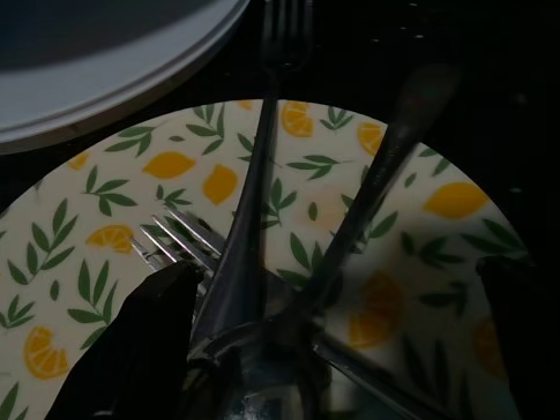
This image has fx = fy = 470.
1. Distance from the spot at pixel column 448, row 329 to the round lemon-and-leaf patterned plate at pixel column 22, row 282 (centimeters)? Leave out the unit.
14.1
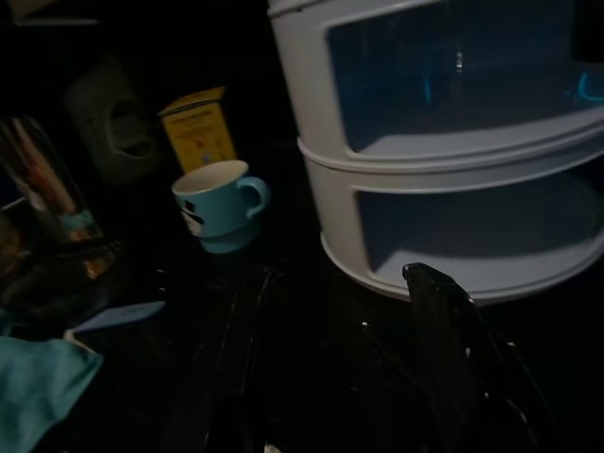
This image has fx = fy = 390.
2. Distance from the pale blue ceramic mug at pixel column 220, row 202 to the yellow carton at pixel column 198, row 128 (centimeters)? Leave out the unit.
11.1
